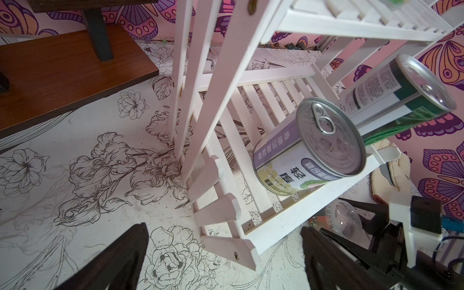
The distance between the camera and the cup at (x=343, y=218) comes out to 11.8 inches.
The real width of the white-green can at (x=308, y=156) is roughly 2.7 inches.
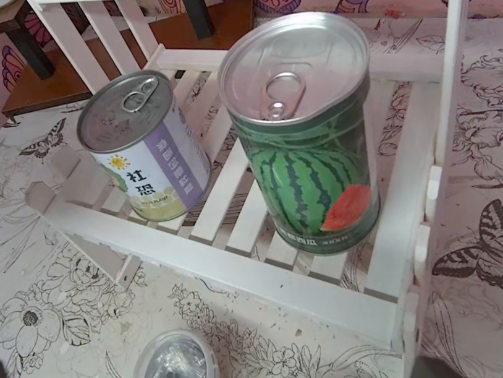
The distance between the camera and the white-green can at (x=147, y=164) comes out to 11.1 inches.
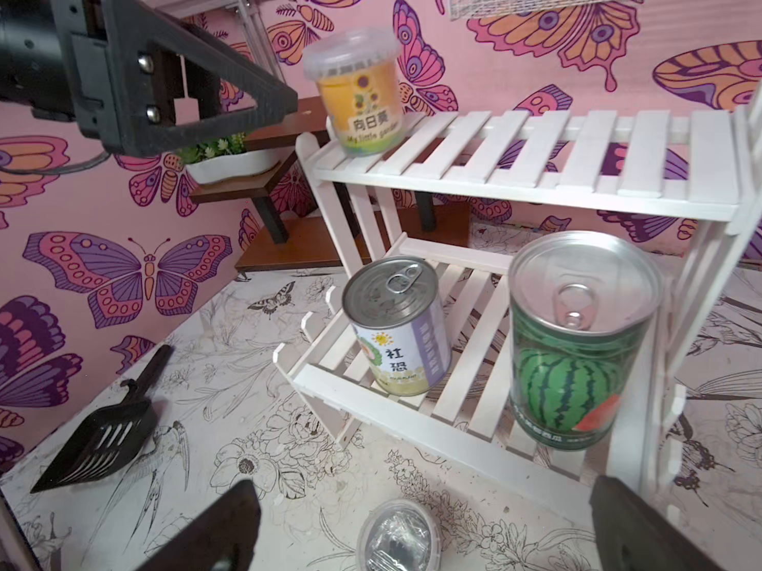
The distance between the camera and the white slatted shelf at (x=529, y=154) comes out to 8.8 inches.
